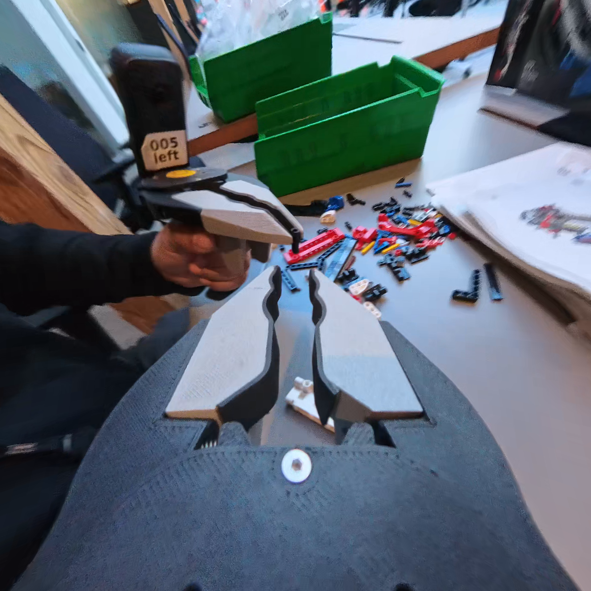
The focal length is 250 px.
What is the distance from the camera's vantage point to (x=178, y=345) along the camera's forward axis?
83 mm

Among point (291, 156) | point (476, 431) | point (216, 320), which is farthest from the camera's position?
point (291, 156)

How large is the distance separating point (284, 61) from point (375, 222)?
42.2 cm

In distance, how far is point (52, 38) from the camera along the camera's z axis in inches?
122.91

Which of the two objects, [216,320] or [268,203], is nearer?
[216,320]

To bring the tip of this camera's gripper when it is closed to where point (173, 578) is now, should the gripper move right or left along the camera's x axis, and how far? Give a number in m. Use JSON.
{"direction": "left", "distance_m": 0.018}

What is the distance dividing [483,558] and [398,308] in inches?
9.58

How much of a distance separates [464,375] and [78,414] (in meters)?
0.37

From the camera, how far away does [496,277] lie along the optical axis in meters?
0.26

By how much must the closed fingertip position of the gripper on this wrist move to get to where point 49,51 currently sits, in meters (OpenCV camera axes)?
(-3.030, -2.986, 2.896)

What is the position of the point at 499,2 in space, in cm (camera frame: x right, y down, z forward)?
(232.2, -333.9, 282.3)

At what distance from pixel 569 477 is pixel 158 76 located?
15.51 inches

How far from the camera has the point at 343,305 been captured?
104 millimetres

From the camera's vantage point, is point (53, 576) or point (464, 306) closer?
point (53, 576)

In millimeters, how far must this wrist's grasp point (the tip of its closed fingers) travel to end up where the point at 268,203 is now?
56

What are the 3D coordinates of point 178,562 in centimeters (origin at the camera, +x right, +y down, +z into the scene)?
(-1.8, 4.1, 3.8)

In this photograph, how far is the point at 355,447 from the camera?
0.05 meters

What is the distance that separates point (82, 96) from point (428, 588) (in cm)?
522.7

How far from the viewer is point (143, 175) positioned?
221mm

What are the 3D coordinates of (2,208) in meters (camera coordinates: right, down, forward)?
(-0.724, -0.215, 0.612)

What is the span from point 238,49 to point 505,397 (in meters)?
0.65

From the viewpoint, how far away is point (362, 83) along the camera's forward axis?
492 millimetres

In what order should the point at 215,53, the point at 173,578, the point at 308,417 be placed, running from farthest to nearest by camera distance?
the point at 215,53, the point at 308,417, the point at 173,578

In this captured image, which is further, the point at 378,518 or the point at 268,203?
the point at 268,203

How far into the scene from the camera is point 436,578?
0.122 feet

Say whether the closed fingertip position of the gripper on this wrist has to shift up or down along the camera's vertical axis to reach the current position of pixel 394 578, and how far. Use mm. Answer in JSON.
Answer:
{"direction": "down", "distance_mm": 57}

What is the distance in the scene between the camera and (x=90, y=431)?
24.6 cm
